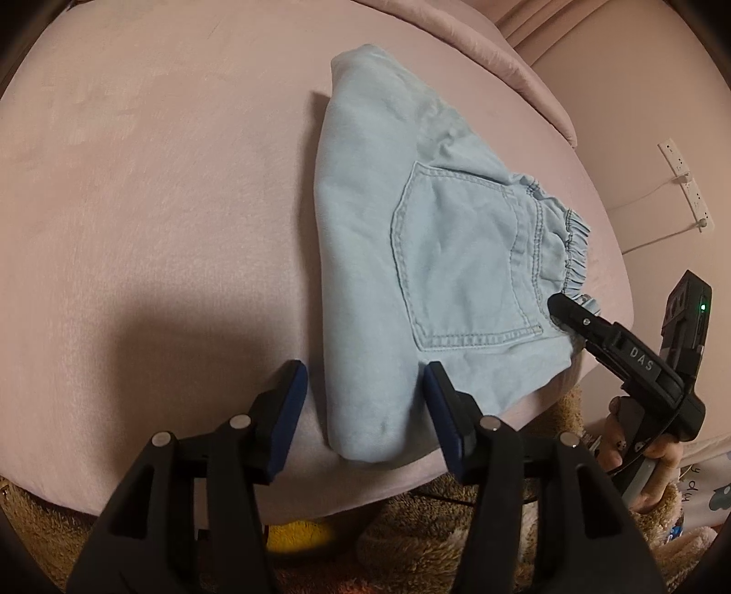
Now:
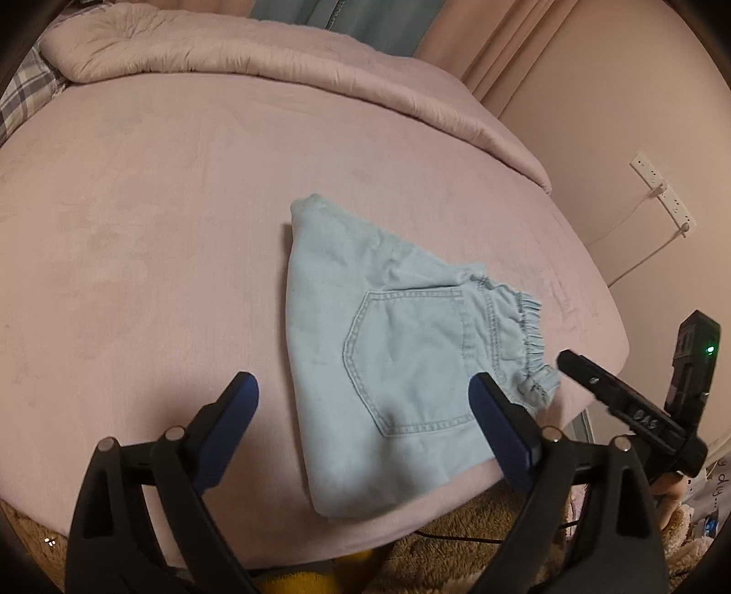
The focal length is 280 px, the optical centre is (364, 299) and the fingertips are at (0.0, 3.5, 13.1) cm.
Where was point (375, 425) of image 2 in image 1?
[412, 333]
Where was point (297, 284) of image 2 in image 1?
[341, 129]
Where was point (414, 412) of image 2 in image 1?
[461, 318]
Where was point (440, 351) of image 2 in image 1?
[494, 247]
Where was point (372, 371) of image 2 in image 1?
[415, 258]
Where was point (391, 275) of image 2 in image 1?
[443, 152]
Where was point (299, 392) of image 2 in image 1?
[329, 271]
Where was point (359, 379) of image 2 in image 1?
[403, 265]
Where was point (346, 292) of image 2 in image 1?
[400, 152]
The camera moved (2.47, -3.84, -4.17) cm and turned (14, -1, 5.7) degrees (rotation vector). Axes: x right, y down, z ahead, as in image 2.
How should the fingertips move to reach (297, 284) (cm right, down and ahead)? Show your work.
Same point in image 1: (341, 129)
Lens distortion: too large to triangulate
Depth ≈ 17.6 cm
Right of the camera = (x − centre x) × depth ÷ focal length = (297 − 364) × 17.6 ÷ 280 = -4.2 cm
Down from the camera = (y − centre y) × depth ÷ focal length = (284 − 299) × 17.6 ÷ 280 = -0.9 cm
Offset = (right, down, depth) − fingertips = (-4.2, -0.9, 17.6) − (0.0, 3.5, 13.1) = (-4.2, -4.4, 4.5) cm
Would closing now pinch that exact spot? no
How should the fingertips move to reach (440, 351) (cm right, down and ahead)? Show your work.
Same point in image 1: (494, 247)
Lens distortion: too large to triangulate
Depth ≈ 20.8 cm
Right of the camera ≈ 5.8 cm
Down from the camera ≈ 4.1 cm
Offset = (right, down, depth) − fingertips = (5.8, 4.1, 20.8) − (0.0, 3.5, 13.1) = (5.8, 0.6, 7.7) cm
Would closing now pinch that exact spot? no
